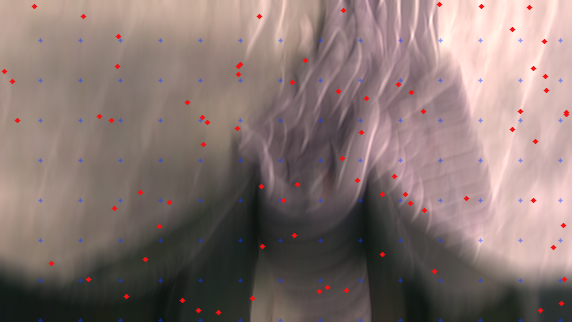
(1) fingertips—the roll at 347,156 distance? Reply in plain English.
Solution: Straight-line range from the fingertips to the roll at 347,156: 1.2 centimeters.
